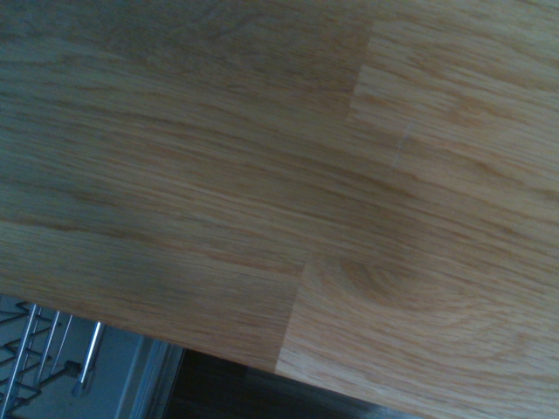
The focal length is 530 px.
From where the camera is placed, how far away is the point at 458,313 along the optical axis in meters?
0.21

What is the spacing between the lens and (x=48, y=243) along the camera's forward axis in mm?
207

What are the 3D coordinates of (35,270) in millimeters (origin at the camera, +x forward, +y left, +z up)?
(207, 95, -25)

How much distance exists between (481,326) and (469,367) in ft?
0.06

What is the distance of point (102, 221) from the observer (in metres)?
0.21

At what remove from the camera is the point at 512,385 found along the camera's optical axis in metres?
0.21

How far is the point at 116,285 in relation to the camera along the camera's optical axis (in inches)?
8.14

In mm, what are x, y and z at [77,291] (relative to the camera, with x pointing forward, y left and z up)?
(207, 79, -34)

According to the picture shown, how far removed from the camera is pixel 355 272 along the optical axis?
0.21 metres

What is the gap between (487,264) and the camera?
0.681 feet

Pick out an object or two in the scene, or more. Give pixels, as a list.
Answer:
- rack (35, 349)

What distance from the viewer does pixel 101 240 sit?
20.8 cm
